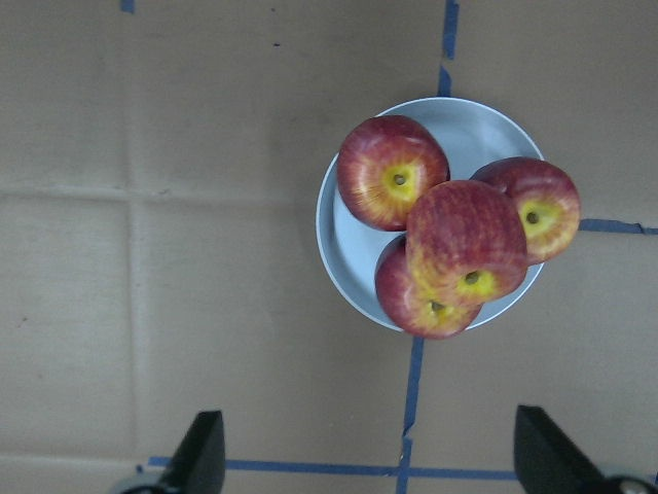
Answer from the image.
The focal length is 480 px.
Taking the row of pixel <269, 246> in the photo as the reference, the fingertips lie below it.
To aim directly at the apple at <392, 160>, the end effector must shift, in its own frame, up.
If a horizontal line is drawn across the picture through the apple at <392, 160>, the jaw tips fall below it.
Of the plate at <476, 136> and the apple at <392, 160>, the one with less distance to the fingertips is the apple.
